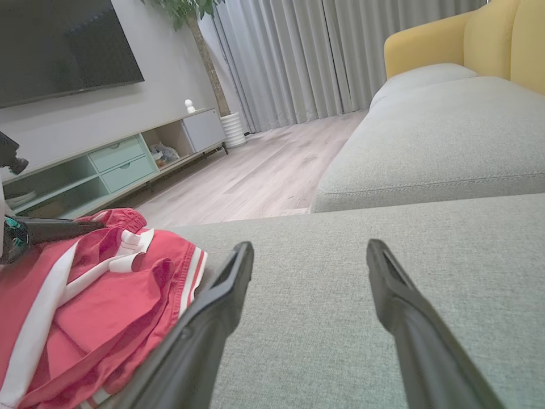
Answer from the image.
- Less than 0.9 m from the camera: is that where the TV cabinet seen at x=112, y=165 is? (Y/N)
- N
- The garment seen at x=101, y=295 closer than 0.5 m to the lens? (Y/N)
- Y
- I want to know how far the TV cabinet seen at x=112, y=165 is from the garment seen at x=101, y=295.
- approx. 2.06 m
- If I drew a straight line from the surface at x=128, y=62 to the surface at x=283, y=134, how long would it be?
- approx. 1.58 m
